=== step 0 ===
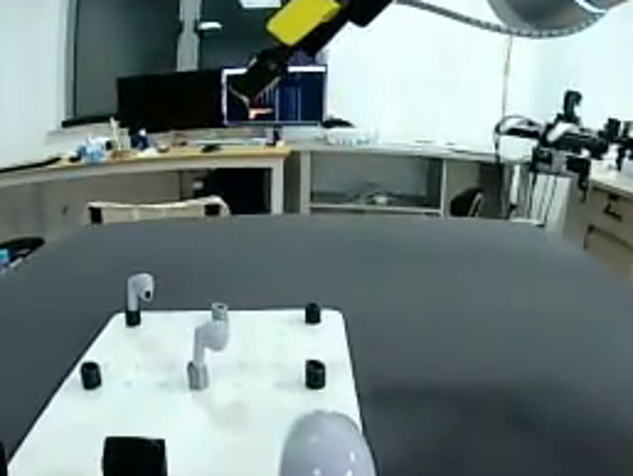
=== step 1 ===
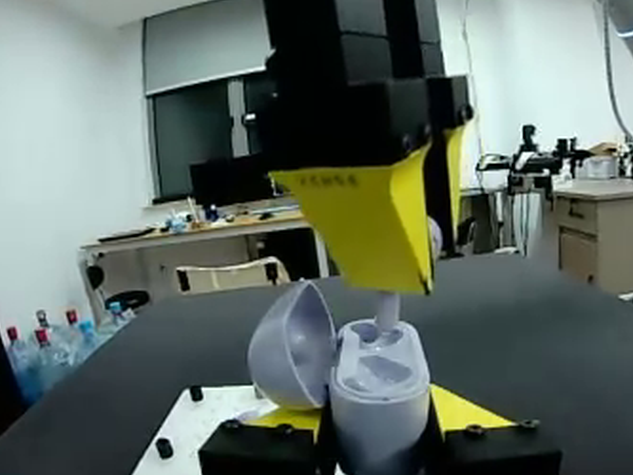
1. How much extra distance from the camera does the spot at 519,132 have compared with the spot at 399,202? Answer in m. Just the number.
2.49
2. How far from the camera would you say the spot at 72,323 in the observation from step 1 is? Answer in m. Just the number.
1.66
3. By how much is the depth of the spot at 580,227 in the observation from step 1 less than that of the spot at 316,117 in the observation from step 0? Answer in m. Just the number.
0.93
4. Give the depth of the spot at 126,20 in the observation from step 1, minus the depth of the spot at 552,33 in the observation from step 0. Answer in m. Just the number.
2.28
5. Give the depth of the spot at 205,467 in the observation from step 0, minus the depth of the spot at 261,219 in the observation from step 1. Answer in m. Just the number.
-2.10
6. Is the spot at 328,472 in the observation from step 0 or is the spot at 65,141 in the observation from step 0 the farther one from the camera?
spot at 65,141 in the observation from step 0
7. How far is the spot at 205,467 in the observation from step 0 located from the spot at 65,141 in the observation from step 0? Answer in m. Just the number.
3.17
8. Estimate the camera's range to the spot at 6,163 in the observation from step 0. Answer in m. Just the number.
2.61
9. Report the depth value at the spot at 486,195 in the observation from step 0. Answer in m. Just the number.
2.51
